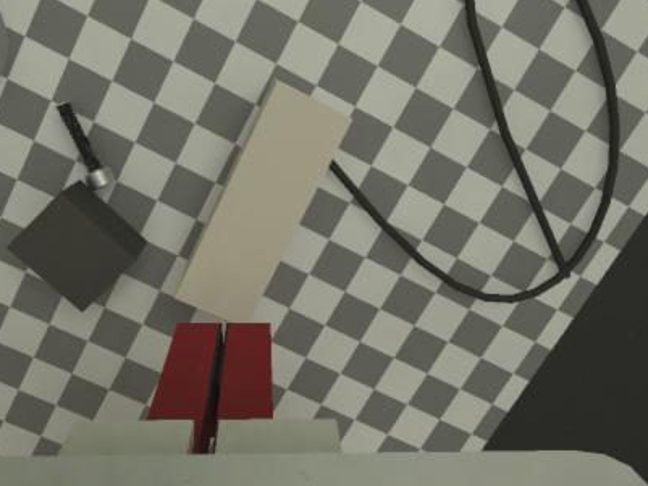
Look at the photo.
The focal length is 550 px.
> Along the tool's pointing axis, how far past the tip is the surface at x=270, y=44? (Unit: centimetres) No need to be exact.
13
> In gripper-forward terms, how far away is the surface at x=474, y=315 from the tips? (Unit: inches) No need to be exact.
5
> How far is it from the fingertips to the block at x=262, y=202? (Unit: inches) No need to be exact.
4
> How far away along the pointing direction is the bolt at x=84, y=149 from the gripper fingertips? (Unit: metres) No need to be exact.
0.12
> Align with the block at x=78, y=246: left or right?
left
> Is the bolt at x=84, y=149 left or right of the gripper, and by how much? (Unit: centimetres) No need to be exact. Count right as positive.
-7
